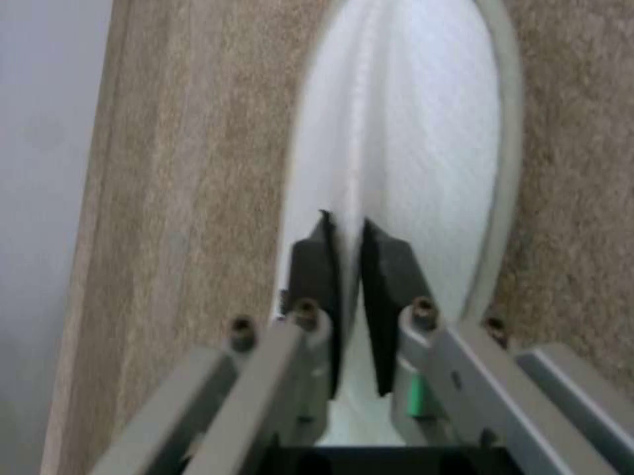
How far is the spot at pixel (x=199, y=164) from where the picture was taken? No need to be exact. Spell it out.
Two hundred eighty-four millimetres
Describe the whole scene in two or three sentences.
A gripper with black fingertips and grey metal links reaches in from the bottom and pinches a white, rounded, slipper-like item with a pale edge. The item lies on a speckled brown surface. A plain bluish-grey area is visible along the left side.
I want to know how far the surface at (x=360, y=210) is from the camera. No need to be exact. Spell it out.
One hundred twenty-nine millimetres
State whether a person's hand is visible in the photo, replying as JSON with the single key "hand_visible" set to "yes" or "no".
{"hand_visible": "no"}
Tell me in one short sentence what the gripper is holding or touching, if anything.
The gripper is pinching a fold of soft white material on what looks like a slipper.
